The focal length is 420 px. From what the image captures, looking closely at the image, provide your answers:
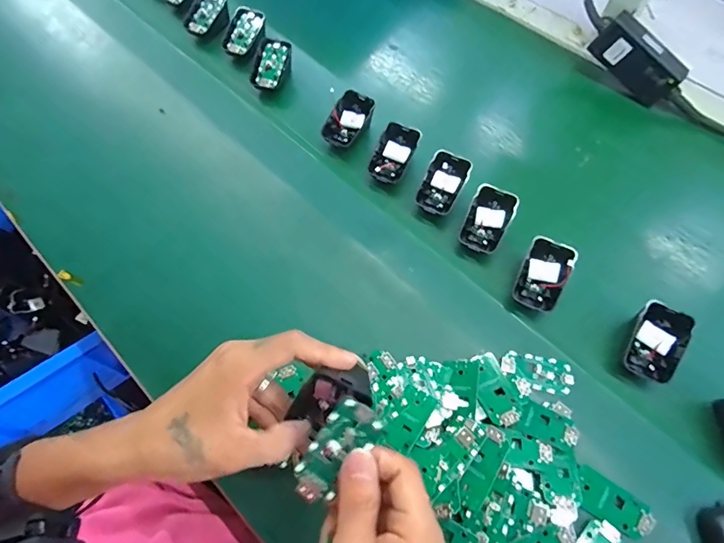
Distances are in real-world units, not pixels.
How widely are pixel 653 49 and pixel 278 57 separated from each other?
0.47 metres

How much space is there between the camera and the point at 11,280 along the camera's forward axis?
0.68 meters

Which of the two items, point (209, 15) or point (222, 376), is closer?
point (222, 376)

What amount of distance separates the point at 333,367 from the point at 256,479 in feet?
0.84

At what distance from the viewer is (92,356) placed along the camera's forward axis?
0.54 meters

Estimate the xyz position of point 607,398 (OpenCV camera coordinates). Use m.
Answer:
(0.295, 0.153, 0.505)

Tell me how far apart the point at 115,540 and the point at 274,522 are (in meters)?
0.14

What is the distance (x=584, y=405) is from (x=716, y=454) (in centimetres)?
13.9

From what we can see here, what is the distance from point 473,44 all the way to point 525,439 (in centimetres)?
72.9

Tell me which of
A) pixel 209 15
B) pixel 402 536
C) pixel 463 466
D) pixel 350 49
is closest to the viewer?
pixel 402 536

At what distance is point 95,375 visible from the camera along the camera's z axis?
55.6cm

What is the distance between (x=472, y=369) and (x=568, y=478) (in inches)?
4.41

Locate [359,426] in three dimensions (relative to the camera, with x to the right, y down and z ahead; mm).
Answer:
(-2, 96, 259)

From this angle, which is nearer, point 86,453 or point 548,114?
point 86,453

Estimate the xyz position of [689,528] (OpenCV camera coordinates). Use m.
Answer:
(0.266, 0.209, 0.341)

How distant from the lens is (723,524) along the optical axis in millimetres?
323

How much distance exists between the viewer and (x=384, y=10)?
82.7 centimetres

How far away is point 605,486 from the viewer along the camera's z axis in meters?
0.34

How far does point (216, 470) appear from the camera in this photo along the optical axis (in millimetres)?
246

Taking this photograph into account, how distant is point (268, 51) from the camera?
1.827 ft

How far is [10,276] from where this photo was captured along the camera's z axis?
0.68m

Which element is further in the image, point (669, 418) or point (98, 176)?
point (98, 176)

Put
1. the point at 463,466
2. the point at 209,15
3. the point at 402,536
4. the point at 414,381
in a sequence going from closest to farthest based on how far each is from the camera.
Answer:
the point at 402,536 < the point at 463,466 < the point at 414,381 < the point at 209,15
